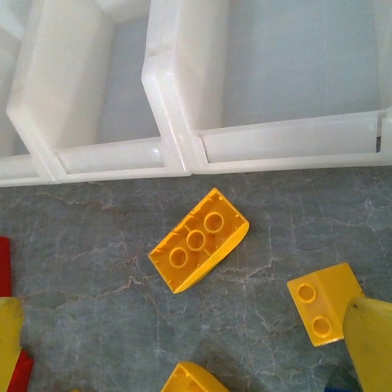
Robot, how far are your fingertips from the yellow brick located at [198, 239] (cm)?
11.1
